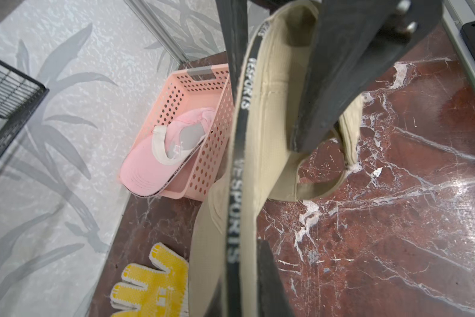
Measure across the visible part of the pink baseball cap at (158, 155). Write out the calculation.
Physical size ≈ 24.1 cm
Opposite edges: (129, 191), (199, 108)
Apparent size = √((199 - 129)² + (191 - 108)²) = 109 px
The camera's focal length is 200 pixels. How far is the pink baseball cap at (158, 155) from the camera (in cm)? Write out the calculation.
Depth = focal length · physical size / apparent size = 200 · 24.1 / 109 = 44.2 cm
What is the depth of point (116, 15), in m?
0.58
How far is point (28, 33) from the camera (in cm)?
40.8
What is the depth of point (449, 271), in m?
0.24
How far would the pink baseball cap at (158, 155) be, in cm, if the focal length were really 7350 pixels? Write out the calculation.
Depth = focal length · physical size / apparent size = 7350 · 24.1 / 109 = 1625.1 cm
